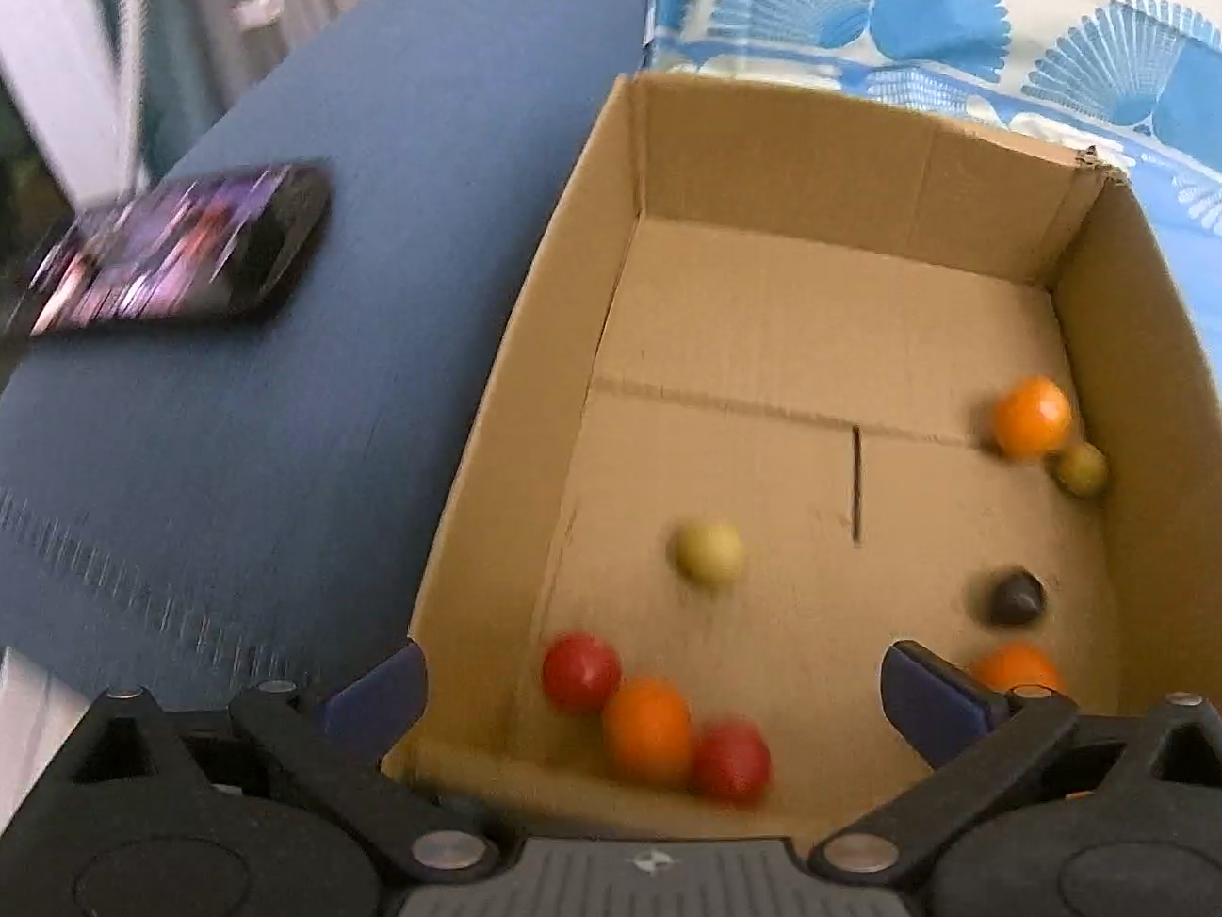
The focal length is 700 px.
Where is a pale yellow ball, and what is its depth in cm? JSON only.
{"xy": [708, 551], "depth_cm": 27.7}
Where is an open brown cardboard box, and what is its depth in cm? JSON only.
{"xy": [1160, 375], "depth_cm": 26.4}
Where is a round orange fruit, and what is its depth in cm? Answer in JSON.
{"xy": [1033, 415], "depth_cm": 30.6}
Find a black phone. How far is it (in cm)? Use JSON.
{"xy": [185, 253], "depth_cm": 19.4}
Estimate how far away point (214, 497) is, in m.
0.179
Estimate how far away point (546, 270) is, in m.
0.251
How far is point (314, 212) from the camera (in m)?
0.204
